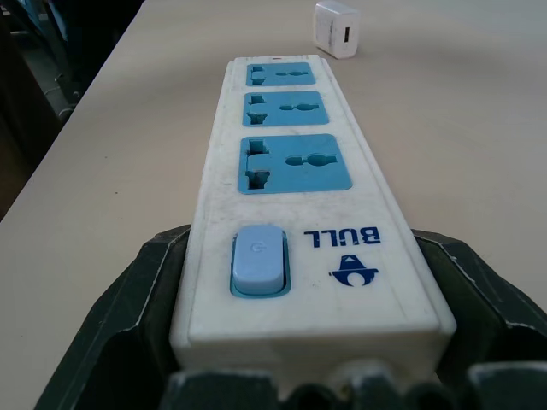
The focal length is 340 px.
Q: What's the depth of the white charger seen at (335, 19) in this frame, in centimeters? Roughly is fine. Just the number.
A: 26
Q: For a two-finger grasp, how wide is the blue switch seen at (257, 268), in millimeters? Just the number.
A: 10
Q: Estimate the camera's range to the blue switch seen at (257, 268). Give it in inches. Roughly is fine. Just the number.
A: 3
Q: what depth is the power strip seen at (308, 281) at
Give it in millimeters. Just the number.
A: 69
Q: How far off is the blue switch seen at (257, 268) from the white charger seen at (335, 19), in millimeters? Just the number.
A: 256
